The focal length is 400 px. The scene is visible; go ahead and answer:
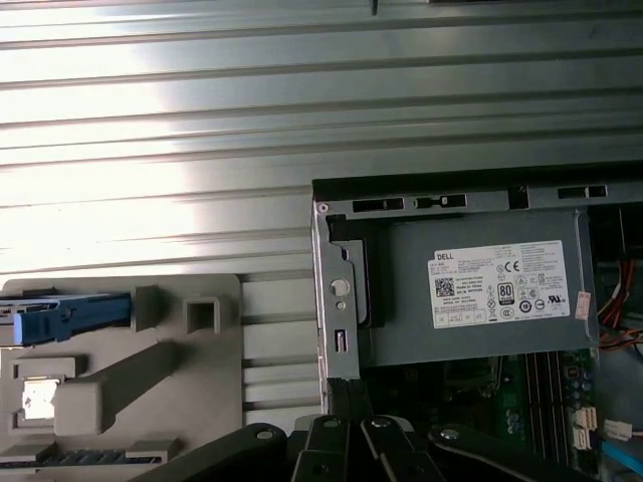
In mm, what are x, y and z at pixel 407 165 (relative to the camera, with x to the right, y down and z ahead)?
(82, -78, 382)

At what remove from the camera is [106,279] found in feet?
1.21

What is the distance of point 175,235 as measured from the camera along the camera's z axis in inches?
14.71

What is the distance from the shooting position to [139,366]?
289 millimetres

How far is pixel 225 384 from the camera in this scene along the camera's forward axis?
36.3cm

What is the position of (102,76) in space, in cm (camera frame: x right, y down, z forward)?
(-21.1, -16.4, 38.0)

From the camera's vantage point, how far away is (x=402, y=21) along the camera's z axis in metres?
0.39

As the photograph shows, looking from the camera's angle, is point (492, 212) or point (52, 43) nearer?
point (492, 212)

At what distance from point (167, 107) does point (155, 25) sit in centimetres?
8.4

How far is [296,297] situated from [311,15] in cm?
27.6

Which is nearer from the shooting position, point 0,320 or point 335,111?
point 0,320

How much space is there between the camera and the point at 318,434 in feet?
0.33

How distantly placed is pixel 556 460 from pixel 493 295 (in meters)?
0.24

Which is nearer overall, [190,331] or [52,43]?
[190,331]

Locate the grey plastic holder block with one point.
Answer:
(217, 402)

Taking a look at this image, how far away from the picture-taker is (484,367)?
0.34 meters

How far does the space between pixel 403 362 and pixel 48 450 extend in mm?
334

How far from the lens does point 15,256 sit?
1.212 ft
